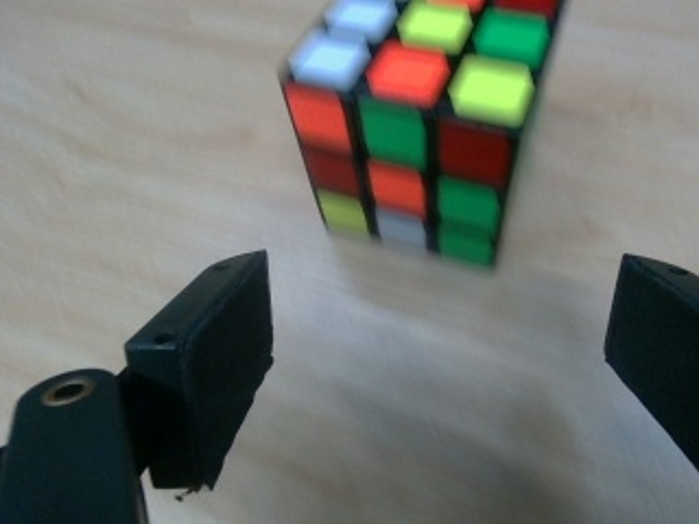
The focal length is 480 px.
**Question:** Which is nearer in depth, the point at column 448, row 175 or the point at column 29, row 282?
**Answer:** the point at column 448, row 175

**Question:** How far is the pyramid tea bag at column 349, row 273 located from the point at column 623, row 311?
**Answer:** No pyramid tea bag in view, so I can't say.

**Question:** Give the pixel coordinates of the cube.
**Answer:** column 411, row 140

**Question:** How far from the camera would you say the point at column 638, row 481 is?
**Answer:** 0.103 meters

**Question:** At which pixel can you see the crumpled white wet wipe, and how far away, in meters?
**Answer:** I can't find the crumpled white wet wipe in this picture.

